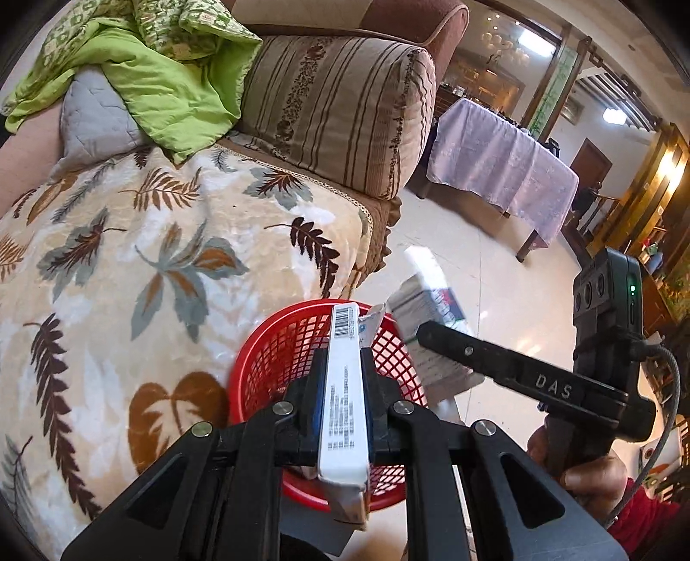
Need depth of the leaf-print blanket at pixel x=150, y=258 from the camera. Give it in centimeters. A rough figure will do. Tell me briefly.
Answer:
That's 25 cm.
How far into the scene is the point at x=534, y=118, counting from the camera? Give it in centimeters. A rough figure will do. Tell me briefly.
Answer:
That's 189 cm.
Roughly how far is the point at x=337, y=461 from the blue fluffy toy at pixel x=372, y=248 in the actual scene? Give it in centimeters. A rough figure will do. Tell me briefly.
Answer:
I'd need a view that shows the blue fluffy toy, and this one doesn't.
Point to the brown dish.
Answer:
There isn't a brown dish in this view.
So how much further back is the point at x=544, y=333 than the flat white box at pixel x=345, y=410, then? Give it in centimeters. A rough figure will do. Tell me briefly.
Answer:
Around 105 cm deeper.
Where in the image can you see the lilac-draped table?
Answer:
x=505, y=173
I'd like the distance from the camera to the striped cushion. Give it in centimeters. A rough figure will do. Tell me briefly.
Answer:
Maybe 42 cm.
